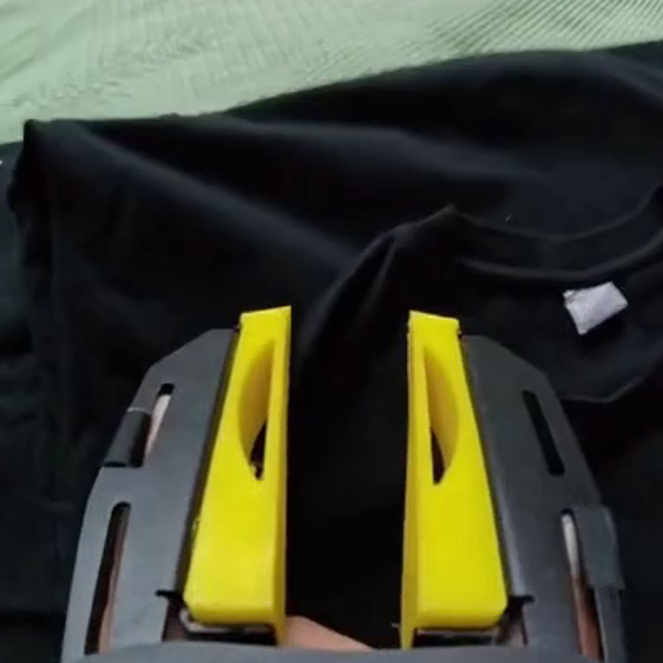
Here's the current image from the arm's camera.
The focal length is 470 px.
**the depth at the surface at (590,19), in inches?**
13.0 inches.

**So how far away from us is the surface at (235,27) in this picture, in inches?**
12.6 inches.

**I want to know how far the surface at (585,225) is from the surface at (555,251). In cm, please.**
3.1 centimetres.

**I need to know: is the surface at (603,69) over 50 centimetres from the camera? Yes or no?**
No.

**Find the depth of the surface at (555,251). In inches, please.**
9.5 inches.

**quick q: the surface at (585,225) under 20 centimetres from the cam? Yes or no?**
No.

